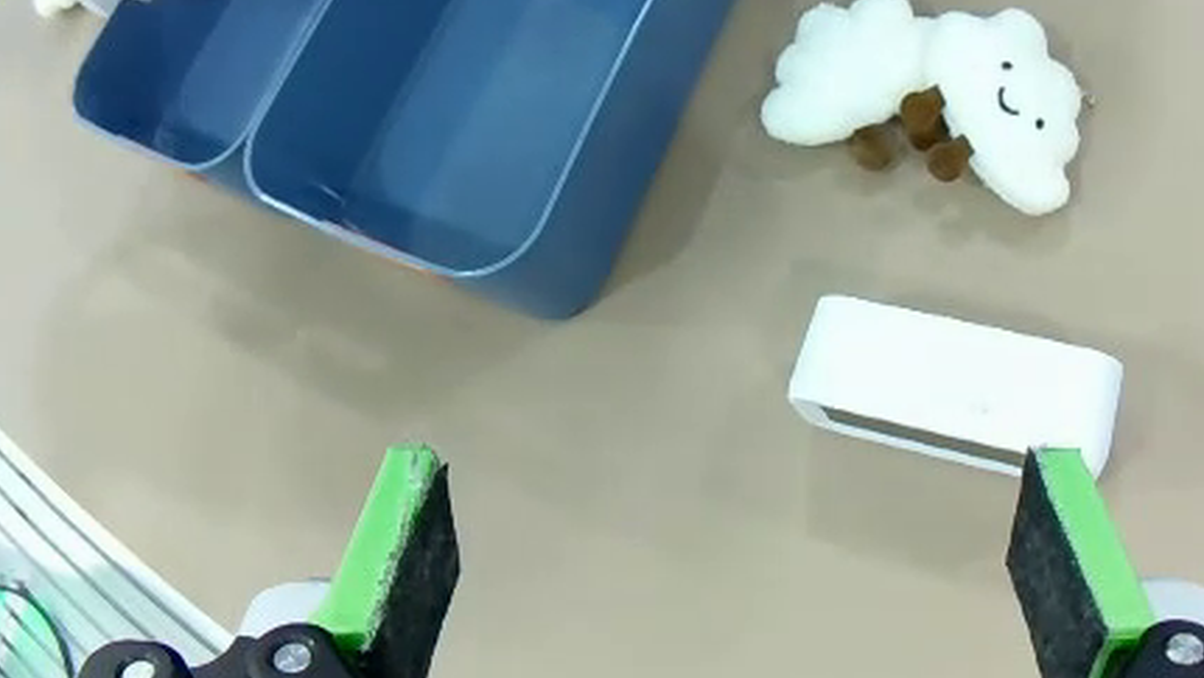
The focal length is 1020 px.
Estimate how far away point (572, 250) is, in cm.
48.6
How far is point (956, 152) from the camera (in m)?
0.476
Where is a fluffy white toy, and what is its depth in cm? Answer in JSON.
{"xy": [852, 60], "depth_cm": 50.7}
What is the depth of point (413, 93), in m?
0.617
